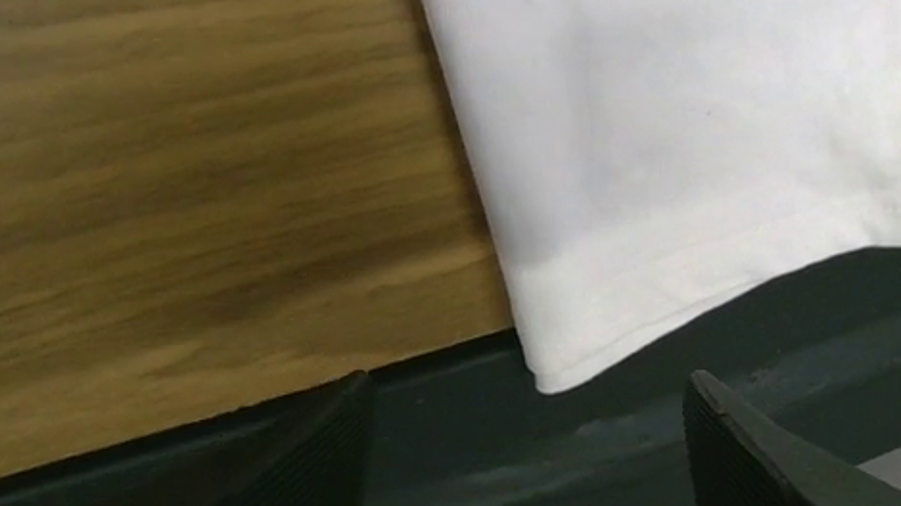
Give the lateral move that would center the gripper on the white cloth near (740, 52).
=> 48 mm right
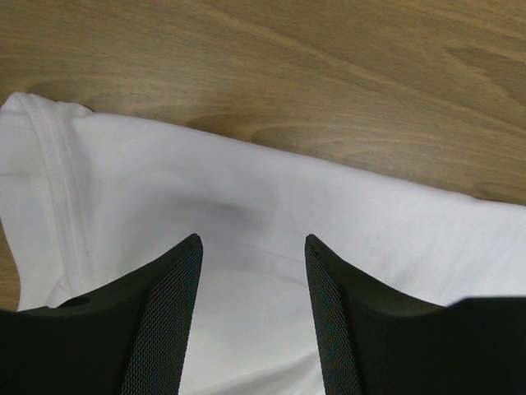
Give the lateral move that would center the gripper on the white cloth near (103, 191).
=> 81 mm left
